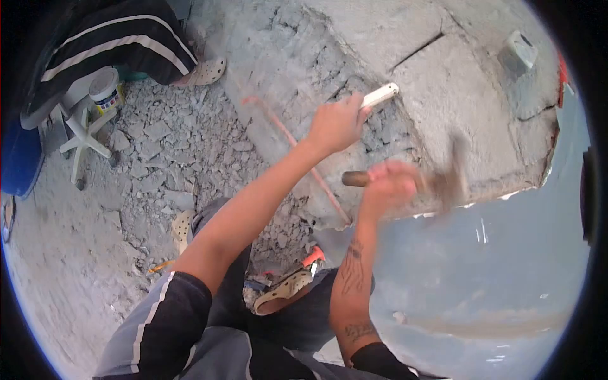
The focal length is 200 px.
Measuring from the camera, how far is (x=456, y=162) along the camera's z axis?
0.543 ft

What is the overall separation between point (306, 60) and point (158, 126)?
0.63 metres

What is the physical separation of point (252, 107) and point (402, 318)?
1.07m

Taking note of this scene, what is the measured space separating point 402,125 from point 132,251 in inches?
37.27

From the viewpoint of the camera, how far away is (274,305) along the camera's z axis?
25.63 inches

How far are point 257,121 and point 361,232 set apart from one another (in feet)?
1.86

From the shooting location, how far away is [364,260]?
0.34 meters

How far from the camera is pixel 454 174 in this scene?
0.542 feet

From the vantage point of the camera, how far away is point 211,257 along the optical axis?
240 mm

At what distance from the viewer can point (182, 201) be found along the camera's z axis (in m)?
0.65

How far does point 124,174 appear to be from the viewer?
570mm

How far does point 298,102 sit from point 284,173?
0.33 m

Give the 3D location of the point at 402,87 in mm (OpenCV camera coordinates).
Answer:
(198, -206, 288)

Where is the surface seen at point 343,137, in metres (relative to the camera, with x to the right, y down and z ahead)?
(0.079, -0.101, 0.319)

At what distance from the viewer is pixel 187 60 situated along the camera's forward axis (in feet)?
1.62

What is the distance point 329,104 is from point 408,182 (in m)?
0.19

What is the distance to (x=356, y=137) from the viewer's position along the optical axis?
33.2cm

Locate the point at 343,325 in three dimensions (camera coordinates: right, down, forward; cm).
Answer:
(8.8, 24.9, 30.9)
